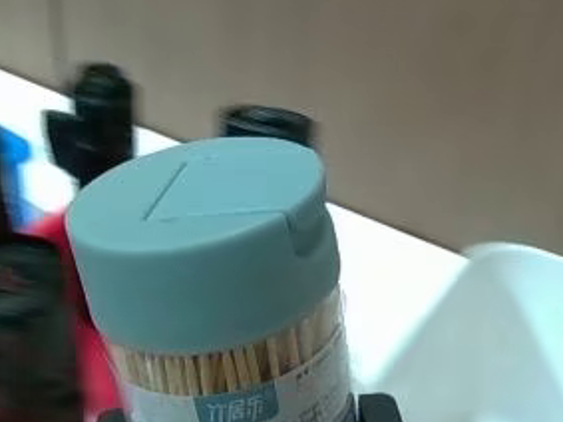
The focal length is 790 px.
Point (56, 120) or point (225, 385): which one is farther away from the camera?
Point (56, 120), I'd say.
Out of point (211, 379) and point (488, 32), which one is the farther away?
It's point (488, 32).
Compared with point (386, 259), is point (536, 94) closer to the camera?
Yep
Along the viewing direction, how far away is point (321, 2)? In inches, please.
Roughly 21.3 in.
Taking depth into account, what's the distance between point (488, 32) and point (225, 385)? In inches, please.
That's roughly 16.2 in.
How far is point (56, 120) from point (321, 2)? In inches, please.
I'd say 8.6 in.
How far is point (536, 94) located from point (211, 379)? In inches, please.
Roughly 16.2 in in a straight line.
